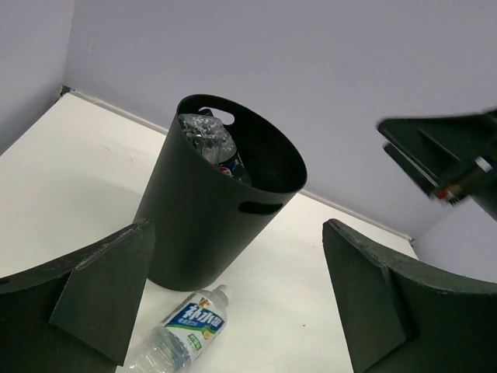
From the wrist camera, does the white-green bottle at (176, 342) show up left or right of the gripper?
Left
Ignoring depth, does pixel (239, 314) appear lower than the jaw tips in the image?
Yes
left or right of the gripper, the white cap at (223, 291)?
Left
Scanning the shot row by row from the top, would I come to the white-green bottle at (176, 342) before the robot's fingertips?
No
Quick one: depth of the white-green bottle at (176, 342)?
361 mm
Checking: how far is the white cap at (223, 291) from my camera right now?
463 mm
